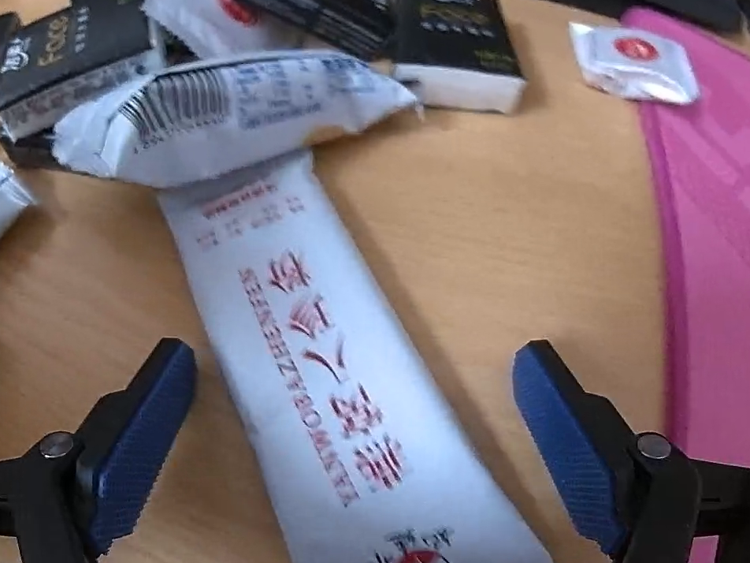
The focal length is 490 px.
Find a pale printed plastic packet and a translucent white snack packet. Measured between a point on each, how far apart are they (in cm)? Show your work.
Pale printed plastic packet: pixel (198, 121), depth ≈ 12.2 cm
Translucent white snack packet: pixel (413, 555), depth ≈ 8.7 cm
Offset in the image plane ≈ 11.3 cm
Depth offset = 12.2 - 8.7 = 3.5 cm
Distance = sqrt(offset in the image plane^2 + depth offset^2) = sqrt(11.3^2 + 3.5^2) = 11.8 cm
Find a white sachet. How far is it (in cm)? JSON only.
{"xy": [194, 3], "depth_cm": 15.6}
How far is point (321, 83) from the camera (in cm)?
14.3
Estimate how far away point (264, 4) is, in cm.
17.1
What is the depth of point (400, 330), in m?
0.120
